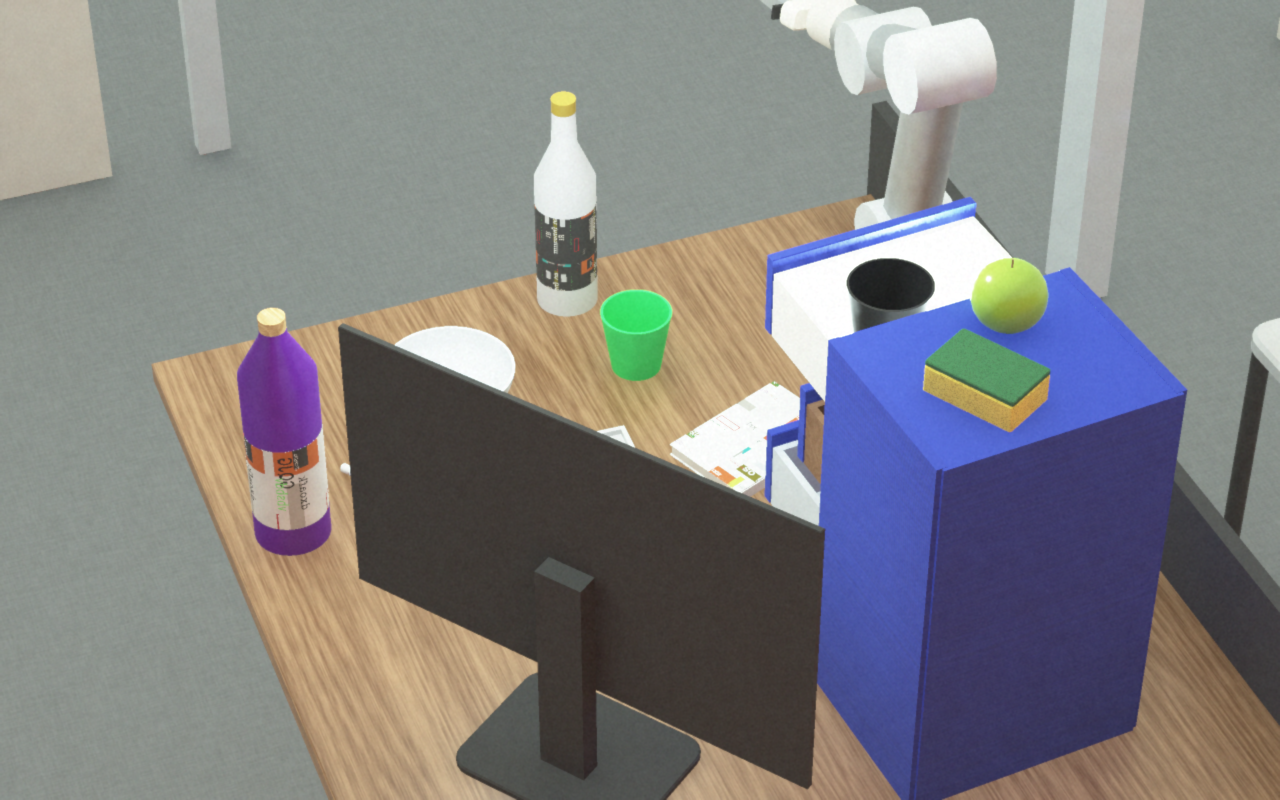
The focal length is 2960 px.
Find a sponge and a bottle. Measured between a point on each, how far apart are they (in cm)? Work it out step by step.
Sponge: at (986, 380), depth ≈ 280.8 cm
Bottle: at (565, 218), depth ≈ 360.1 cm
Offset in the image plane ≈ 46.6 cm
Depth offset = 360.1 - 280.8 = 79.3 cm
Total distance = √(offset in the image plane² + depth offset²) = √(46.6² + 79.3²) = 92.0 cm
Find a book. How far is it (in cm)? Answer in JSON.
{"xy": [738, 439], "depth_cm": 349.2}
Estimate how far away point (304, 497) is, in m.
3.313
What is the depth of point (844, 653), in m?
3.108
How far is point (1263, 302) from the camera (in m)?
4.956
